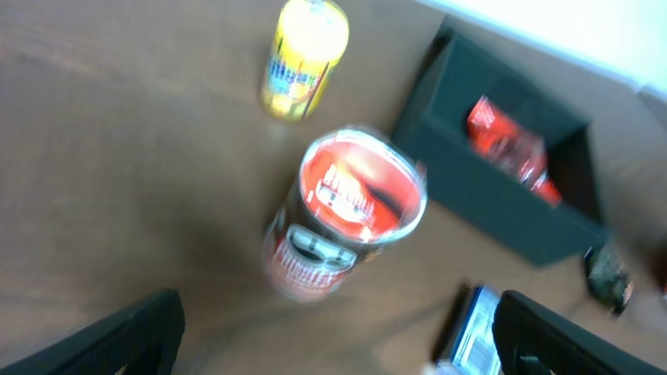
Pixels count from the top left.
### Suppose the dark container at [547, 232] and a cup placed at the exact middle of the image trade positions. Which way does the cup travel, right or left?
A. left B. right
B

### After a quarter turn to the right, which edge would the dark container at [547, 232] be closer to, the top or bottom?
A. top B. bottom
B

